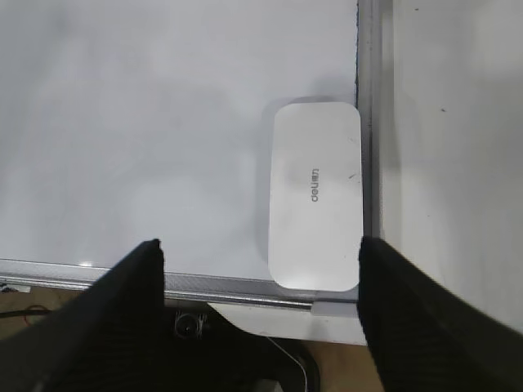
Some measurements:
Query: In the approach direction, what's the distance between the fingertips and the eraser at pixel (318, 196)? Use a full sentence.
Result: The approach-axis offset between the TCP and the eraser at pixel (318, 196) is 13.3 cm.
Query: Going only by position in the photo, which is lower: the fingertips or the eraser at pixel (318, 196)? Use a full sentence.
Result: The fingertips are lower in the photo.
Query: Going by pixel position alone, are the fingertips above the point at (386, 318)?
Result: Yes.
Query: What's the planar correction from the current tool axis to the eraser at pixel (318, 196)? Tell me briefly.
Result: Move 4.1 cm to the right and 4.4 cm down.
